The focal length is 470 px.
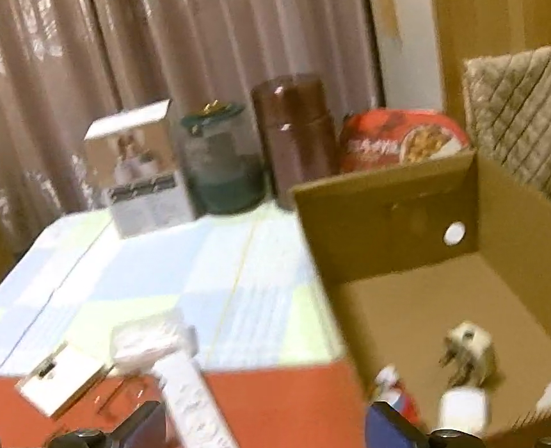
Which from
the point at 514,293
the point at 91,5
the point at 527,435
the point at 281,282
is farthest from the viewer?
the point at 91,5

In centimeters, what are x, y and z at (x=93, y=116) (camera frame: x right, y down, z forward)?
(-67.2, -42.0, 168.1)

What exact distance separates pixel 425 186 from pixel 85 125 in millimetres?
1519

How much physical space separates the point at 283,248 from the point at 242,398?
0.263m

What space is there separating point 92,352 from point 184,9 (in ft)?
4.389

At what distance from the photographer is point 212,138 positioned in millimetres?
712

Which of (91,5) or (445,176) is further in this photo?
(91,5)

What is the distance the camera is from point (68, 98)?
162.8 cm

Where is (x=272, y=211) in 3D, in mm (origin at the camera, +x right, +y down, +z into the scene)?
(-5, -20, 752)

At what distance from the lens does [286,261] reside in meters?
0.611

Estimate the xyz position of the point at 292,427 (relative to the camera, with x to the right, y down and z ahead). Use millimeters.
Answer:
(15, 170, 378)

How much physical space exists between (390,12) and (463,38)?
1.293 feet

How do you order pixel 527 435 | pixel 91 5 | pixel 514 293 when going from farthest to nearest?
pixel 91 5, pixel 514 293, pixel 527 435

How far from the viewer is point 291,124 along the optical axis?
67.3 centimetres

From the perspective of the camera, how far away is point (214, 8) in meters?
1.475

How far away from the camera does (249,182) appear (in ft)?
2.472

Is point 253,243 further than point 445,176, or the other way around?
point 253,243

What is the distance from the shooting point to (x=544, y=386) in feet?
1.152

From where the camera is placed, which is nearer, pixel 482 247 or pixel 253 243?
pixel 482 247

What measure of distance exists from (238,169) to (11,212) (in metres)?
1.548

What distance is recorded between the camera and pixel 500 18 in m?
0.672

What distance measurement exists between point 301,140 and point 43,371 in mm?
462

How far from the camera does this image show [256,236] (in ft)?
2.258
